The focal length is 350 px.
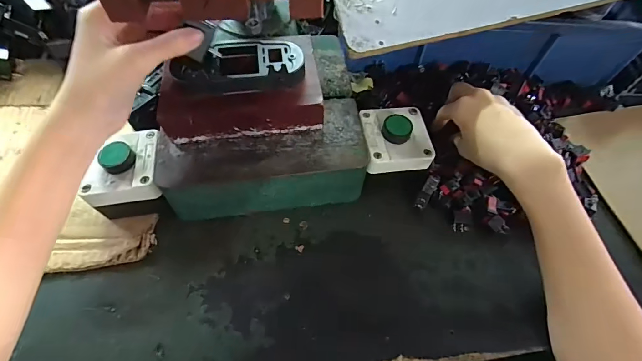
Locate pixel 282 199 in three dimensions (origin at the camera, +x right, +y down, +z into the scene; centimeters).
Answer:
(-3.9, 1.9, 34.7)

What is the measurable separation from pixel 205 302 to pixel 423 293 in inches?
7.90

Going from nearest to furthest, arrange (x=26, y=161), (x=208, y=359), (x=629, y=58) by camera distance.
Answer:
(x=26, y=161) < (x=208, y=359) < (x=629, y=58)

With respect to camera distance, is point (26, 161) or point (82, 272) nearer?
point (26, 161)

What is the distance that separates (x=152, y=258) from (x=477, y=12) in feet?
1.30

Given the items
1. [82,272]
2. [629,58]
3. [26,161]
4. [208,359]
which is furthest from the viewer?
[629,58]

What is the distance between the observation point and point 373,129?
13.72 inches

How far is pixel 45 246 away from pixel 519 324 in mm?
389

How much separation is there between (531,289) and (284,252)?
229mm

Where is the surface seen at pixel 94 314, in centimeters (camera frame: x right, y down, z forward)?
(-19.8, 11.7, 30.3)

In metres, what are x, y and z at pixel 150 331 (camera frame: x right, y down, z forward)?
(-0.148, 0.131, 0.300)

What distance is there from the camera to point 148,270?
1.077 ft

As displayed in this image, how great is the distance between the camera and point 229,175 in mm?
305

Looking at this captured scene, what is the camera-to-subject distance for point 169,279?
32.4 cm

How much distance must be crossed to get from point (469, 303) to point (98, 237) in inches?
14.17

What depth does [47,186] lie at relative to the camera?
24.0 centimetres

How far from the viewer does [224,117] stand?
0.31 metres

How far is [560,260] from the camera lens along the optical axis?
28.0 centimetres

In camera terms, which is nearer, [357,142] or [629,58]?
[357,142]

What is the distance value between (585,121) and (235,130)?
19.58 inches

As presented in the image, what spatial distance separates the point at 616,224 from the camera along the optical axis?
34.9cm

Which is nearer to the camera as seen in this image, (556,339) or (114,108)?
(114,108)

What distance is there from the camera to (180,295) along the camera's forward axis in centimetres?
31.7
